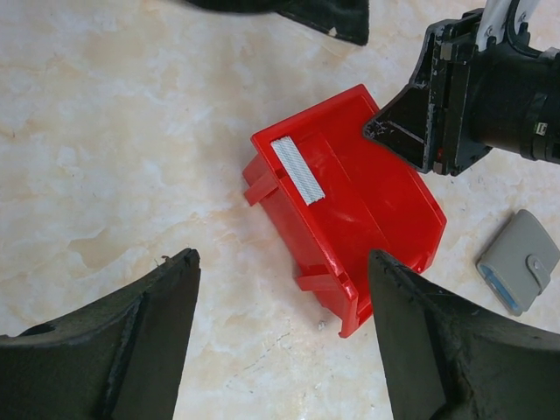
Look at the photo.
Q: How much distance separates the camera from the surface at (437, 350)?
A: ~81 millimeters.
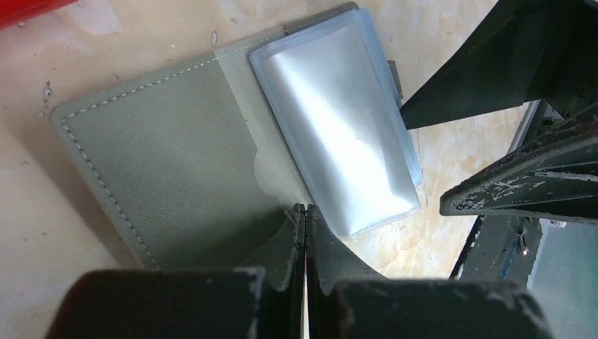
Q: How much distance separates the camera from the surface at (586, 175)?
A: ~113 millimeters.
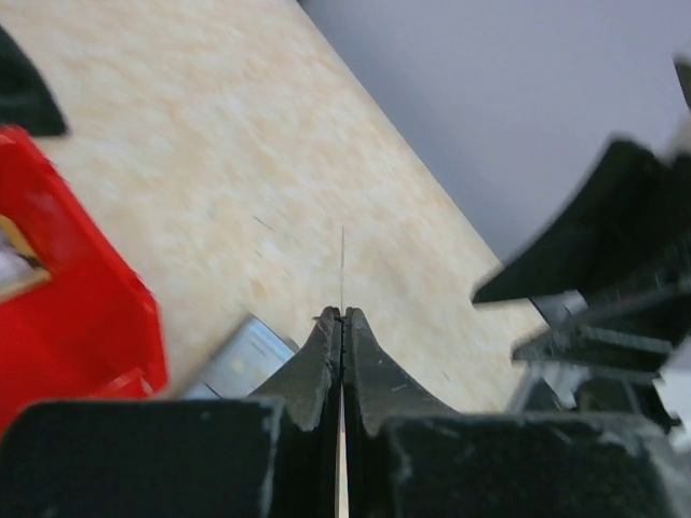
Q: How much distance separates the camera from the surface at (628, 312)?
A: ~228 millimeters.
